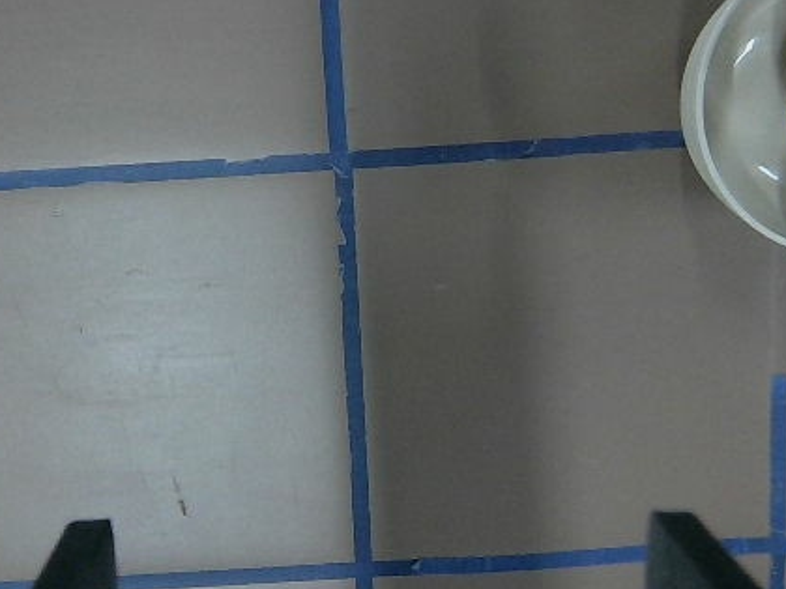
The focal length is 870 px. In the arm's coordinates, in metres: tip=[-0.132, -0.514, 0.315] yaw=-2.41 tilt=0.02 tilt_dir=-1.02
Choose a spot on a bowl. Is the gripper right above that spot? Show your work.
Bowl: pixel (738, 92)
Spot straight below the gripper: (332, 272)
Gap right in the picture ≈ 0.221 m
Gap up in the picture ≈ 0.093 m
Picture right, in the arm's axes = (cos(yaw), sin(yaw)) = (cos(-2.41), sin(-2.41)) = (-0.744, -0.668)
Picture up, in the arm's axes = (-sin(yaw), cos(yaw)) = (0.668, -0.744)
Move = gap right × picture right + gap up × picture up = 0.221 × (-0.744, -0.668) + 0.093 × (0.668, -0.744) = (-0.102, -0.217) m
New position = tip + move = (-0.132, -0.514) + (-0.102, -0.217) = (-0.234, -0.731) m
Distance to move = √((-0.102)² + (-0.217)²) = 0.240 m
Lined up (within 0.02 m)? 0.240 ≥ 0.02, so no
